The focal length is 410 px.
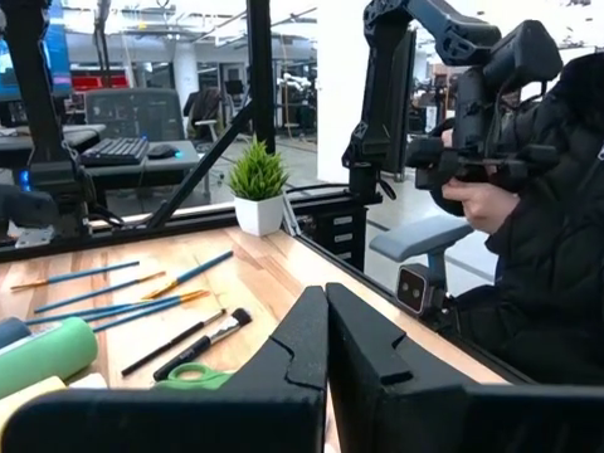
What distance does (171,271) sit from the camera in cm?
59.6

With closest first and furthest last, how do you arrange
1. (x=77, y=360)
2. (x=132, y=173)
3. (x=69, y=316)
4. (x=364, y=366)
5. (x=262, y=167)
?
(x=364, y=366)
(x=77, y=360)
(x=69, y=316)
(x=262, y=167)
(x=132, y=173)

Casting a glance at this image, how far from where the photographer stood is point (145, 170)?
43.11 inches

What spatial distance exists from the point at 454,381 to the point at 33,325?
0.52m

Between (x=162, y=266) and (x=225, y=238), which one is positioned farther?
(x=225, y=238)

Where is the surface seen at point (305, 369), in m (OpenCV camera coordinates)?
(0.000, 0.022, 0.063)

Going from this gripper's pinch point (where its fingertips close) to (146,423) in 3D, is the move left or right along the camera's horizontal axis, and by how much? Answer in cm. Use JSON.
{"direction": "left", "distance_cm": 1.9}

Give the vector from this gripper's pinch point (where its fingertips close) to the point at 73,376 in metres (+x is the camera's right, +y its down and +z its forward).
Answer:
(-0.217, 0.119, 0.254)

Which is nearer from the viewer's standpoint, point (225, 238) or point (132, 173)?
point (225, 238)

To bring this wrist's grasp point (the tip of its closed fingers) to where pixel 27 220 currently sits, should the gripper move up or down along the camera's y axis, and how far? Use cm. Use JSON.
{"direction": "up", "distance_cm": 2.5}

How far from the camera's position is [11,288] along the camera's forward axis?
540mm

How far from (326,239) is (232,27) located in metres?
3.39

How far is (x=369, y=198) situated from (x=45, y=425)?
896 millimetres

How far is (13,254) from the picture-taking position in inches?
25.12

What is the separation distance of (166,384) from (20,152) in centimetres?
96.0

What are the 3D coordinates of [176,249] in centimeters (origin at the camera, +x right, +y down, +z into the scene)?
(-21.0, 3.9, 67.3)

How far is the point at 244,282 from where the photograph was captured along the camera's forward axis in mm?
558

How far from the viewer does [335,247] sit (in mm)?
902

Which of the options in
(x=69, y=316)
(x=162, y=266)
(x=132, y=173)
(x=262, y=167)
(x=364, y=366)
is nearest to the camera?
(x=364, y=366)

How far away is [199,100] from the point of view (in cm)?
338.2

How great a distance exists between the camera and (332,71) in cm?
331.7

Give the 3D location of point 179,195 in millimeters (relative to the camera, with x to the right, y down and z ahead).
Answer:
(-227, -57, 744)

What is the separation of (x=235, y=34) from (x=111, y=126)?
231.1 centimetres

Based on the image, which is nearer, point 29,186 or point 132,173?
point 29,186

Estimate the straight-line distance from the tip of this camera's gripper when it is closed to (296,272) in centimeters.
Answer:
48.1

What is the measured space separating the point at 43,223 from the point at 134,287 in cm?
24.5

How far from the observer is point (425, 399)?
0.05 m
